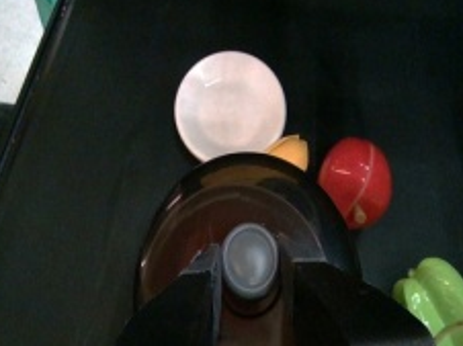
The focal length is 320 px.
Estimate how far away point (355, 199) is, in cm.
23.1
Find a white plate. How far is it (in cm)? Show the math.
Position in the image: (228, 101)
Edge pixels: (174, 113), (281, 94)
Size in pixels = sqrt((281 - 174)^2 + (113 - 94)^2) = 109 px
Actual size: about 10.0 cm
Depth = focal length * actual size / size in pixels = 320 * 10.0 / 109 = 29.4 cm
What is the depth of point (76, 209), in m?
0.265
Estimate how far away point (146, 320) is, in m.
0.084
